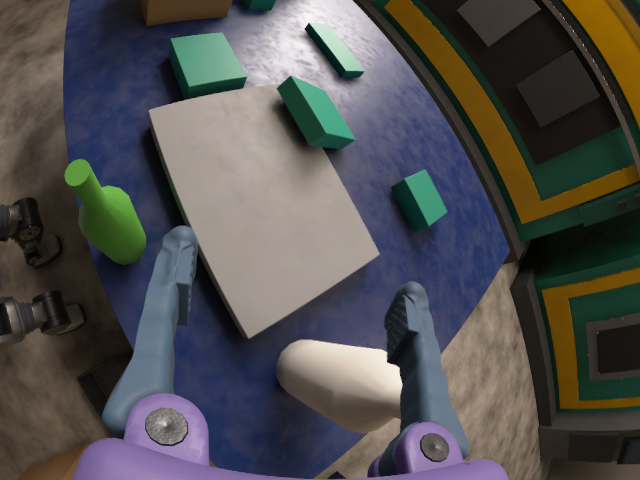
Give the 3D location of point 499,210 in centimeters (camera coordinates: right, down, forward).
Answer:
(176.7, -29.0, 228.8)

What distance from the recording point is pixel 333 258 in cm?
45.0

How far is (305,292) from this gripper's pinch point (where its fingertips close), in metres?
0.285

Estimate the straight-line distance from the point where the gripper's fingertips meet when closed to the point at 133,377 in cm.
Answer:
9.2

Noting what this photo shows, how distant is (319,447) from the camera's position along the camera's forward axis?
1.268 ft

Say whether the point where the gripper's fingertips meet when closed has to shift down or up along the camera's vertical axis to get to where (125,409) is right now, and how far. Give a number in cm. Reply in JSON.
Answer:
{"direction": "down", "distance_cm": 1.7}

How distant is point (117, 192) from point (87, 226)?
0.162 ft

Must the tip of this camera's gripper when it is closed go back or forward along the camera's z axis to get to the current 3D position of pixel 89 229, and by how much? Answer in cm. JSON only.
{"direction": "forward", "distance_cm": 7.5}

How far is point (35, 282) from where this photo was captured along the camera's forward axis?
74.9 centimetres

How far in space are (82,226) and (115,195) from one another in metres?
0.051

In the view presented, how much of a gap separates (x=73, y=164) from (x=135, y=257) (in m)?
0.210

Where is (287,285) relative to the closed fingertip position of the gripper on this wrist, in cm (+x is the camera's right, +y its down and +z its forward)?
(-3.8, 4.8, 26.7)

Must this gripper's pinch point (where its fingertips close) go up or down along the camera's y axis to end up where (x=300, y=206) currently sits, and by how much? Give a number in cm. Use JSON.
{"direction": "up", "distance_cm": 7.5}

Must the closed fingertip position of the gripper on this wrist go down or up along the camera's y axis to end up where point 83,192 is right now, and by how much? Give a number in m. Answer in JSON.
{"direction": "up", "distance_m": 0.058}

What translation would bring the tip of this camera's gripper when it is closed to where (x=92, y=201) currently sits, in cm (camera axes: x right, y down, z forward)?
(-18.8, -5.4, 4.6)

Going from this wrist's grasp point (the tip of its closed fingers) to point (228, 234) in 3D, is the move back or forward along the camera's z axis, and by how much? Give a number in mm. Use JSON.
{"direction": "forward", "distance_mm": 245}

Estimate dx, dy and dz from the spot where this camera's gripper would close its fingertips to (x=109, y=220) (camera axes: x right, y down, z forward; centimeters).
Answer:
(-19.9, -3.9, 8.2)

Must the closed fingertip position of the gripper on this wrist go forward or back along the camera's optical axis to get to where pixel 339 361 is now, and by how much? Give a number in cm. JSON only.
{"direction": "forward", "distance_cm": 14.3}

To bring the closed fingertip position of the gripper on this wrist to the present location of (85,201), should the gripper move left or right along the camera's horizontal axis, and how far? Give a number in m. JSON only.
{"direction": "left", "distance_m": 0.191}

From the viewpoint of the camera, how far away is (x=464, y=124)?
242.1cm
